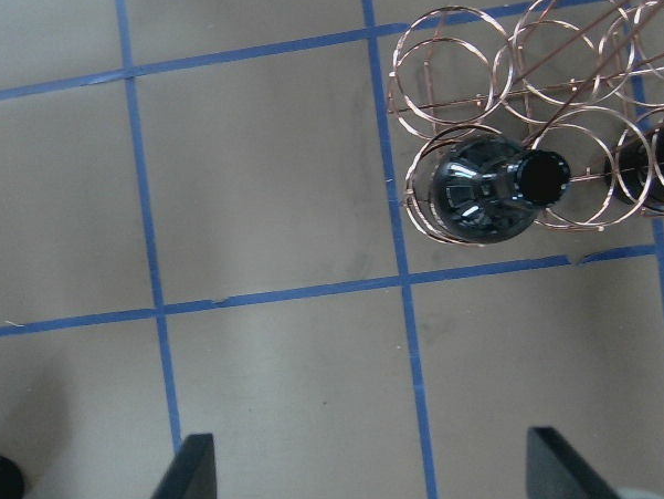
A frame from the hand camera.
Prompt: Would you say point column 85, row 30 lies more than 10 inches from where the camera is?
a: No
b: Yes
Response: b

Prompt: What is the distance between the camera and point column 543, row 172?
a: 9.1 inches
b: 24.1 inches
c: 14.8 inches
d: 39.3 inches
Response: a

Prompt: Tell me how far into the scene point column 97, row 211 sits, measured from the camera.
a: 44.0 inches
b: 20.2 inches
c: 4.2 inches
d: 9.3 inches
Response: b

